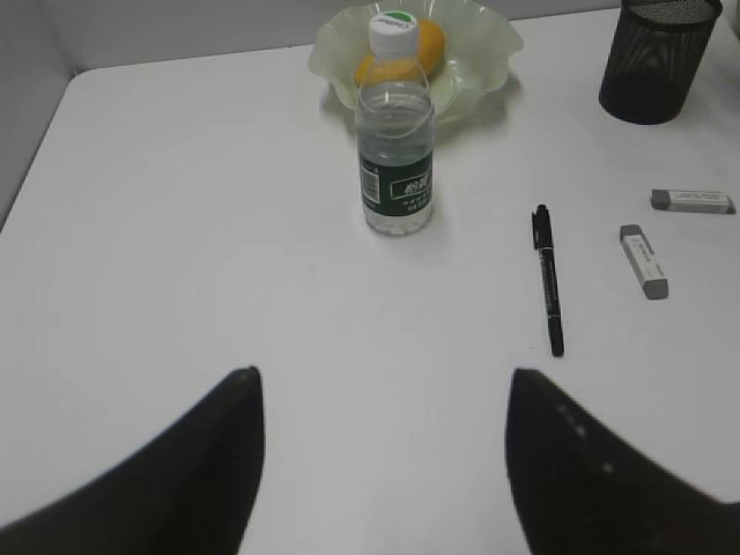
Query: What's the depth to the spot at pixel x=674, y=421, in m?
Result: ~0.358 metres
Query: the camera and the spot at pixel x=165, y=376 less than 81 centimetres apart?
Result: yes
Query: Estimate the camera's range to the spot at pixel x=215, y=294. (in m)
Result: ~0.449 metres
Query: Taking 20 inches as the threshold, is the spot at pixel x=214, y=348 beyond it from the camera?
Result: no
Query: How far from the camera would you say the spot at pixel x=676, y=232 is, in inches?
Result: ~18.1 inches
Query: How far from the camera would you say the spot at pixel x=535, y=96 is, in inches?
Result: ~23.3 inches
